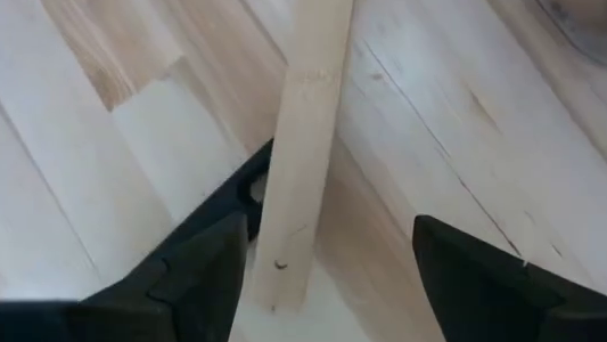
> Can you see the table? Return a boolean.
true
